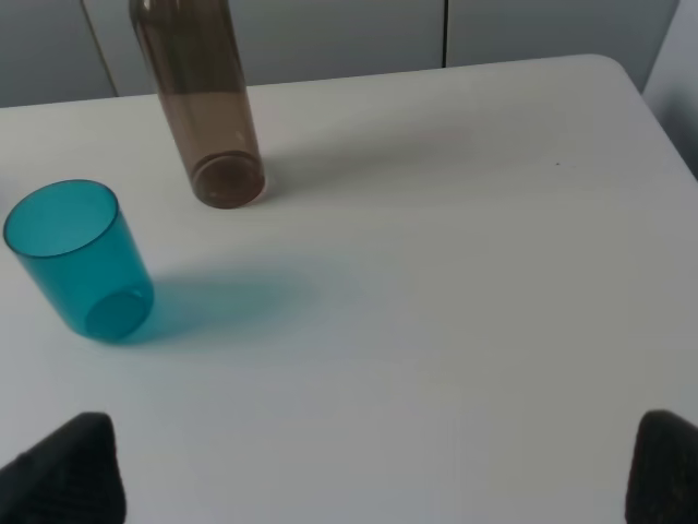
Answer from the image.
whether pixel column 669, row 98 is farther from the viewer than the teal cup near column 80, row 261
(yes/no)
yes
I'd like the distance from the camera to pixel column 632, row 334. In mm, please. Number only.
442
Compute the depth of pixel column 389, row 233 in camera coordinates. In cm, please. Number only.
51
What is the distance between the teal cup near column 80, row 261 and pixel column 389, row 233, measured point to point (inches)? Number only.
9
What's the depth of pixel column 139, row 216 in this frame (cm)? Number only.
53
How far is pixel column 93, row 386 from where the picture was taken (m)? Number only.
0.43
